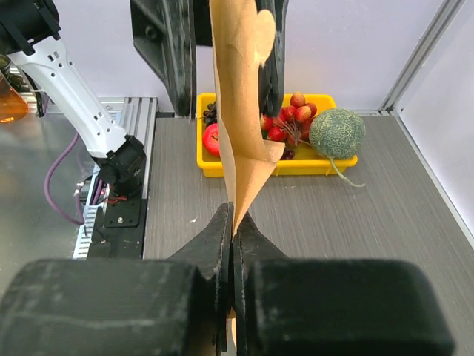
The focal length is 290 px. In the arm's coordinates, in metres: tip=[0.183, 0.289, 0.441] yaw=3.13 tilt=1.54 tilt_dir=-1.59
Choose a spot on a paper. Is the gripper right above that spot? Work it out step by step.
Paper: pixel (242, 31)
Going straight down, the gripper lands at: (232, 212)
Error right in the image ≈ -0.003 m
Error up in the image ≈ 0.025 m
Image right, in the arm's axes = (cos(yaw), sin(yaw)) = (cos(3.13), sin(3.13)) = (-1.000, 0.012)
Image up, in the arm's axes = (-sin(yaw), cos(yaw)) = (-0.012, -1.000)
Move = error right * image right + error up * image up = -0.003 * (-1.000, 0.012) + 0.025 * (-0.012, -1.000) = (0.003, -0.025) m
Goal = tip + move = (0.183, 0.289) + (0.003, -0.025) = (0.186, 0.264) m
Length of the move = sqrt(0.003^2 + (-0.025)^2) = 0.025 m
Lined up (within 0.02 m)? 0.025 >= 0.02, so no
